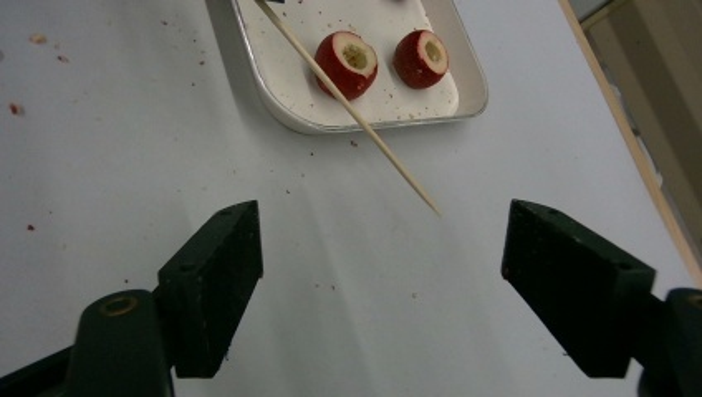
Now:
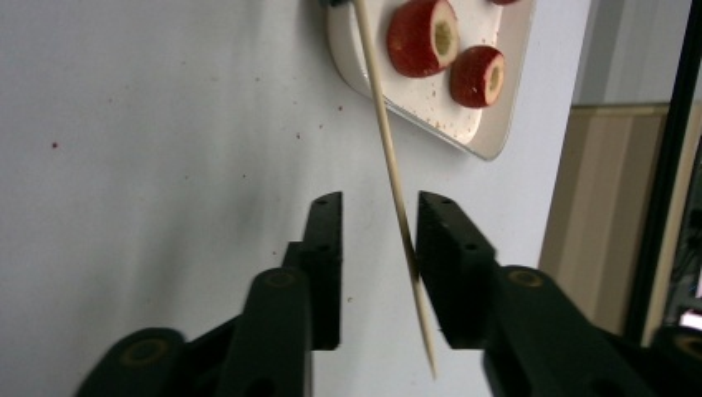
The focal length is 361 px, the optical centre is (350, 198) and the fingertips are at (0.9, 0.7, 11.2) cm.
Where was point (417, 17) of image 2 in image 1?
[325, 57]
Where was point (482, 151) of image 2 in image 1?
[471, 110]
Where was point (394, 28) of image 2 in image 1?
[319, 74]
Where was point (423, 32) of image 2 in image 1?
[335, 64]
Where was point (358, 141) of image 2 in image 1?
[342, 168]
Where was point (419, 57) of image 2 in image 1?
[345, 81]
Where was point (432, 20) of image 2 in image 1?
[336, 52]
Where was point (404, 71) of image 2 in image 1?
[346, 97]
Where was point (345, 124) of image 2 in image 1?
[323, 163]
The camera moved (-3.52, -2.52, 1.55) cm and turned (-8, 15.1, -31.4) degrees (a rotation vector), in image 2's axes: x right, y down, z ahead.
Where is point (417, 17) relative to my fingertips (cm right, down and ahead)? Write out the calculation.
Same point in image 1: (325, 57)
Lens distortion: small
Without the rotation = (325, 57) rotated by (8, -15.1, 31.4) degrees = (327, -25)
Disparity in x = 327 − 417 = -90 px
Pixels from centre = 327 − 350 = -23 px
Depth = (focal length × move right − pixels from centre × move ahead) ÷ disparity = (361 × (-3.52) − (-23) × 1.55) ÷ (-90) = (-1270.72 − (-35.65)) ÷ (-90) = -1235.07 ÷ (-90) = 13.7 cm
Right of the camera = (x − centre x) × depth ÷ focal length = (417 − 350) × 13.7 ÷ 361 = 2.5 cm
Down from the camera = (y − centre y) × depth ÷ focal length = (17 − 198) × 13.7 ÷ 361 = -6.9 cm
Offset = (right, down, depth) − fingertips = (2.5, -6.9, 13.7) − (0.9, 0.7, 11.2) = (1.6, -7.6, 2.5) cm
Would the fingertips close on that exact spot? no
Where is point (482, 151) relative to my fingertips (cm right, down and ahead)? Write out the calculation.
Same point in image 1: (471, 110)
Lens distortion: small
Without the rotation = (471, 110) rotated by (8, -15.1, 31.4) degrees = (418, 114)
Disparity in x = 418 − 482 = -64 px
Pixels from centre = 418 − 350 = 68 px
Depth = (focal length × move right − pixels from centre × move ahead) ÷ disparity = (361 × (-3.52) − 68 × 1.55) ÷ (-64) = (-1270.72 − 105.4) ÷ (-64) = -1376.12 ÷ (-64) = 21.5 cm
Right of the camera = (x − centre x) × depth ÷ focal length = (482 − 350) × 21.5 ÷ 361 = 7.9 cm
Down from the camera = (y − centre y) × depth ÷ focal length = (151 − 198) × 21.5 ÷ 361 = -2.8 cm
Offset = (right, down, depth) − fingertips = (7.9, -2.8, 21.5) − (0.9, 0.7, 11.2) = (7.0, -3.5, 10.3) cm
Would the fingertips close on that exact spot? no
